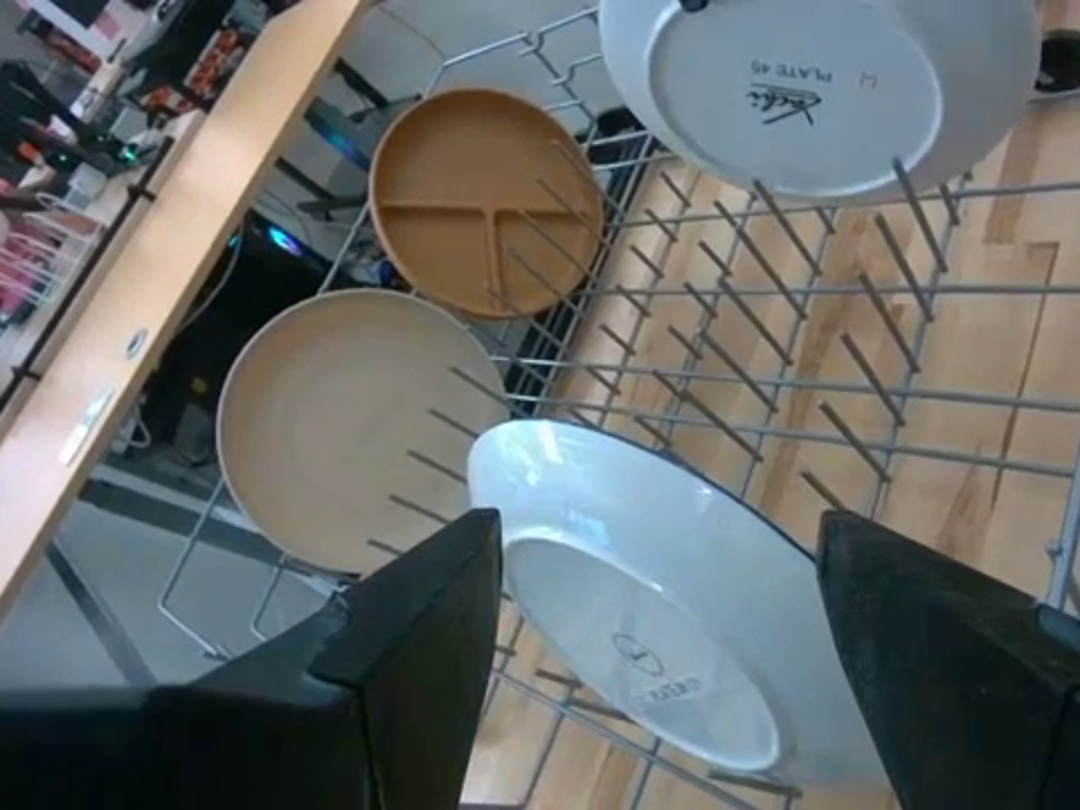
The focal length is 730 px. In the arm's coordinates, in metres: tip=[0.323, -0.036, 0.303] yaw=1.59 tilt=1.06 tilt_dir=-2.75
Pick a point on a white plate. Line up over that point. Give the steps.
White plate: pixel (797, 91)
Going straight down, the gripper lands at: (998, 781)
Offset right in the image ~ 0.020 m, after correcting for the viewing angle (in raw pixels, the point is left of the landing spot)
Offset up in the image ~ 0.261 m
Image right, in the arm's axes = (cos(yaw), sin(yaw)) = (cos(1.59), sin(1.59)) = (-0.019, 1.000)
Image up, in the arm's axes = (-sin(yaw), cos(yaw)) = (-1.000, -0.019)
Move = offset right * image right + offset up * image up = 0.020 * (-0.019, 1.000) + 0.261 * (-1.000, -0.019) = (-0.261, 0.015) m
Goal = tip + move = (0.323, -0.036) + (-0.261, 0.015) = (0.062, -0.021) m
Length of the move = sqrt((-0.261)**2 + 0.015**2) = 0.261 m
Lined up to begin with (within 0.02 m)? 0.261 >= 0.02, so no
